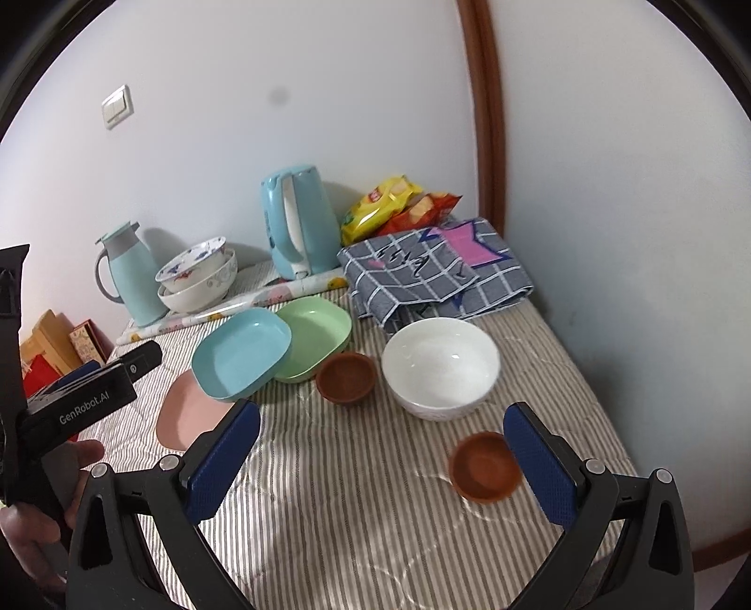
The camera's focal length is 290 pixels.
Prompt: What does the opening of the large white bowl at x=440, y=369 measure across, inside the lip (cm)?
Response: 11.5 cm

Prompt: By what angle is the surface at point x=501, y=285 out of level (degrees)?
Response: 29°

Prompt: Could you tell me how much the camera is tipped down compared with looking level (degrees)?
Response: 39°

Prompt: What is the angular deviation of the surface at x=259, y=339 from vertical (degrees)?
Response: 79°

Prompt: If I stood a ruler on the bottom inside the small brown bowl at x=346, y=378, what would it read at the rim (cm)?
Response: 2.2 cm

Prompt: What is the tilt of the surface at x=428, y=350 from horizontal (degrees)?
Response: 43°

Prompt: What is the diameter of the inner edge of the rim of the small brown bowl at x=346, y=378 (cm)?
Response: 6.2 cm

